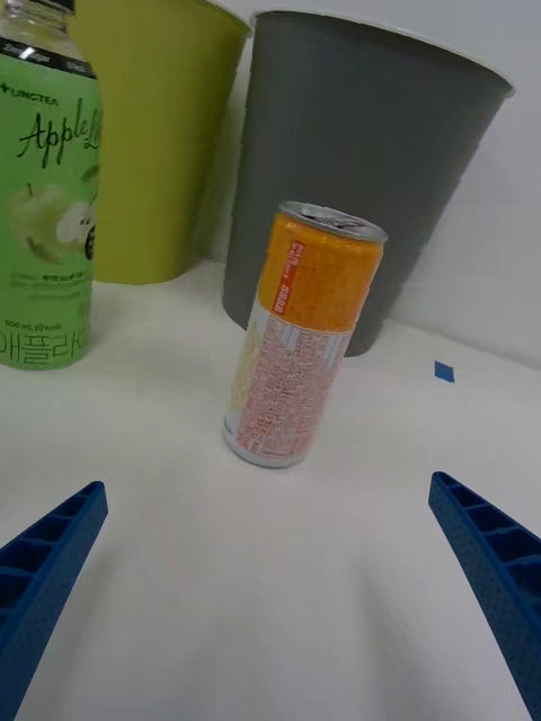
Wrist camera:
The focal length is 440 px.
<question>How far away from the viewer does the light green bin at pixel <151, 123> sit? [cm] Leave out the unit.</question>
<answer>34.2</answer>
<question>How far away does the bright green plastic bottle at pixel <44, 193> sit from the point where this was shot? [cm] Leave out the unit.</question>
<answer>21.9</answer>
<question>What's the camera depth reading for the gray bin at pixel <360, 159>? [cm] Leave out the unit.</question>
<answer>29.6</answer>
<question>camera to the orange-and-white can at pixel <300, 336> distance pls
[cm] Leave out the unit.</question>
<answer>20.2</answer>
